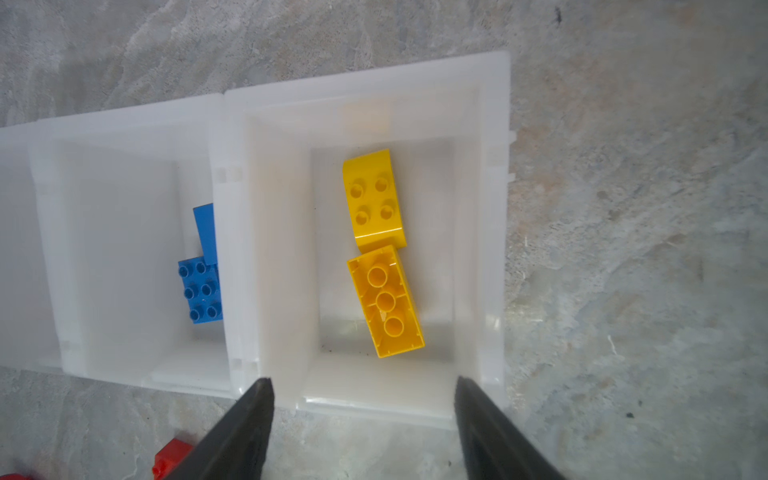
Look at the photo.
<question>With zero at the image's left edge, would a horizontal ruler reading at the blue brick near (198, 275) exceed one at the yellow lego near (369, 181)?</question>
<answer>No</answer>
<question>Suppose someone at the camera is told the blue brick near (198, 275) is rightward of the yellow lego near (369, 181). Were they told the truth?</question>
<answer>No</answer>
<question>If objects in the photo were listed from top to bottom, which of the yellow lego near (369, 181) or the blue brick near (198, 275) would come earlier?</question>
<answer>The yellow lego</answer>
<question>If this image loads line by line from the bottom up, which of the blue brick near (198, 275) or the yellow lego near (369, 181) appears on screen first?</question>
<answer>The blue brick</answer>
